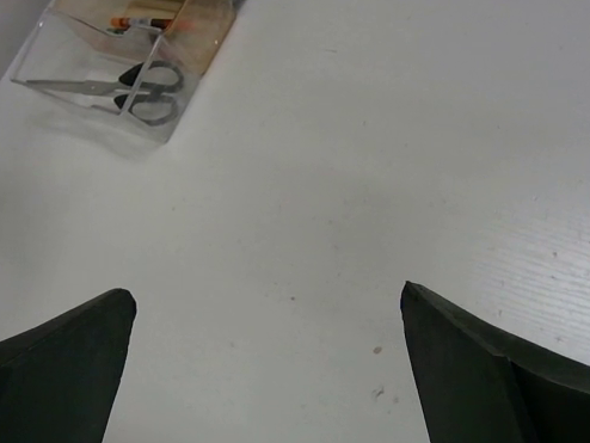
Of point <259, 414> and point <183, 272>, the more remote from the camera is point <183, 272>.
The range from the camera to point <0, 5> is 56.7 cm.
From the camera's viewpoint, the closer of point <558, 394> and point <342, 317> is point <558, 394>.
The real-world distance between point <558, 394> and point <342, 317> is approximately 26.4 cm.
From where the picture was taken, point <167, 38> is about 39.1 cm away.
